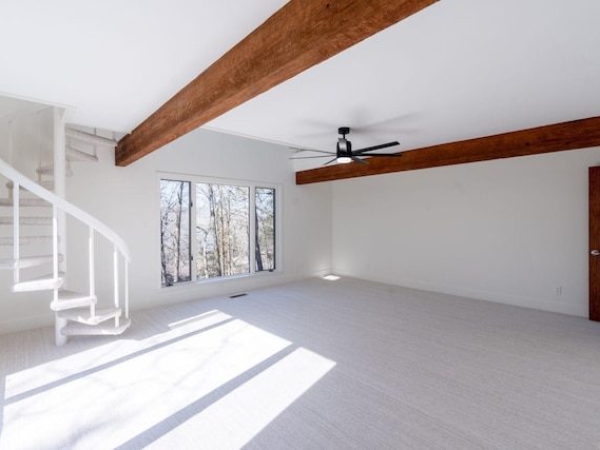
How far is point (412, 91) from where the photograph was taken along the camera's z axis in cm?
256

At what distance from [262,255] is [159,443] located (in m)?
4.64

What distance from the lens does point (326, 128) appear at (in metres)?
3.67

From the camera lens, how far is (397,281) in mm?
6364

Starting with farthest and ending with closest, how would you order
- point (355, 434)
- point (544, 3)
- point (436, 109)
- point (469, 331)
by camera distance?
point (469, 331) → point (436, 109) → point (355, 434) → point (544, 3)

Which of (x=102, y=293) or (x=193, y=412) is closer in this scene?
(x=193, y=412)

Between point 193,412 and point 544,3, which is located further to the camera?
point 193,412

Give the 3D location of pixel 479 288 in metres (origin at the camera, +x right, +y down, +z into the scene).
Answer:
(3.15, 1.11, 5.23)

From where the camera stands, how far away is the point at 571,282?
14.2ft

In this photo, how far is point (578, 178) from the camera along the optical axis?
426 centimetres

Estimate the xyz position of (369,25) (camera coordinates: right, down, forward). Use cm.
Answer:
(30, -85, 128)

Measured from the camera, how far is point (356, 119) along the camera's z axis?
132 inches

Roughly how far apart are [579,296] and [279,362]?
4434mm

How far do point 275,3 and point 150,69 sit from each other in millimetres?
1212

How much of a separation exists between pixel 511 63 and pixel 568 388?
8.43ft

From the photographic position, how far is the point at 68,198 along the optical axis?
4011mm

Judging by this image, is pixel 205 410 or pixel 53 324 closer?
pixel 205 410

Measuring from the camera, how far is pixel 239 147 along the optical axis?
585cm

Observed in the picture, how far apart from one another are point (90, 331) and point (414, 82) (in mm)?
4089

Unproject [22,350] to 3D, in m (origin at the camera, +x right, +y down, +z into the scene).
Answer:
(-2.90, 1.31, 3.16)

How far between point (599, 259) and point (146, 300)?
21.4 ft

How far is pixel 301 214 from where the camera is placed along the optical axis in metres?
7.05

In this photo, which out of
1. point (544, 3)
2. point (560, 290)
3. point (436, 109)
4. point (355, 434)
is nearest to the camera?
point (544, 3)
